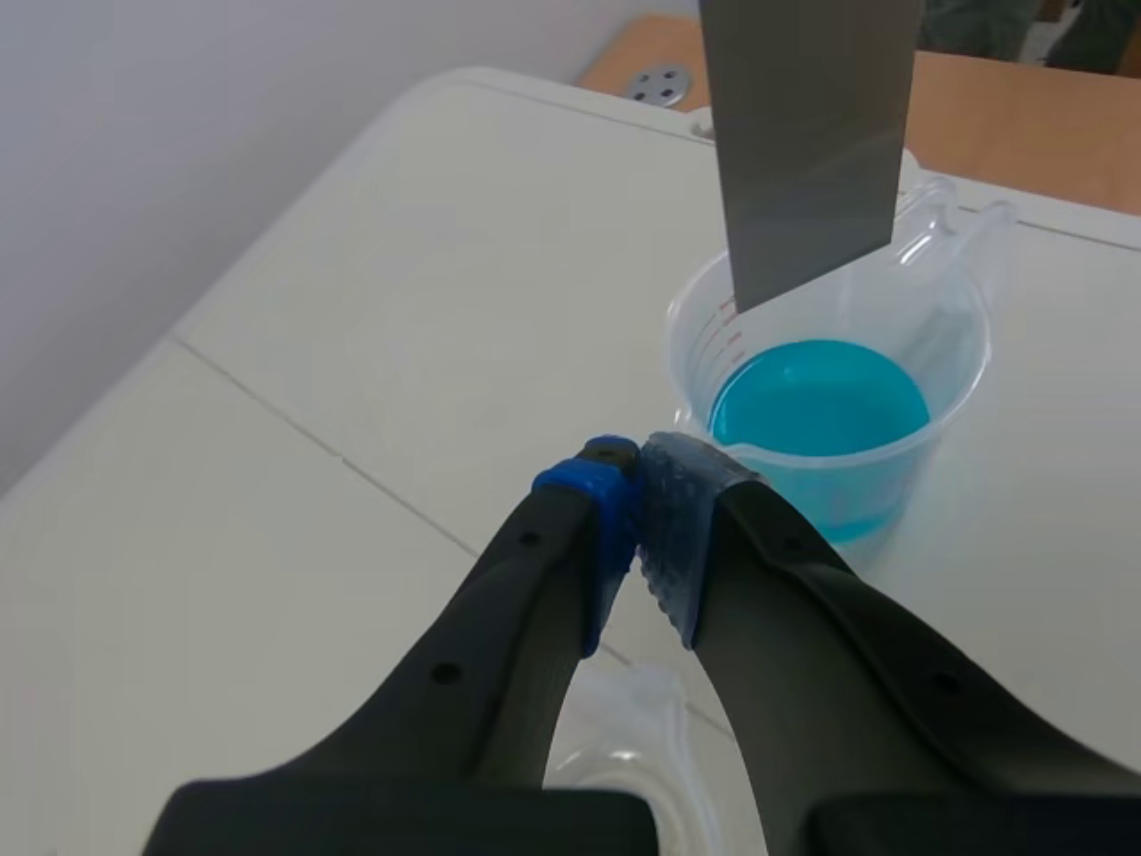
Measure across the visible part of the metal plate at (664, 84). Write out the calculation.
Actual size ≈ 6.9 cm
Edge pixels: (628, 85), (689, 85)
Size in pixels = 689 − 628 = 61 px
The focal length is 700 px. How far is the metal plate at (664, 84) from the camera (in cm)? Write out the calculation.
Distance from the camera = focal length × actual size / size in pixels = 700 × 6.9 / 61 = 79.2 cm
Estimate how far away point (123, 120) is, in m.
0.491
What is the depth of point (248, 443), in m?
0.374
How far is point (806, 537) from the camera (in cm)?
9.3
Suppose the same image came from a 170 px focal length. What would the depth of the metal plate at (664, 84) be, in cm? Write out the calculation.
Distance from the camera = focal length × actual size / size in pixels = 170 × 6.9 / 61 = 19.2 cm
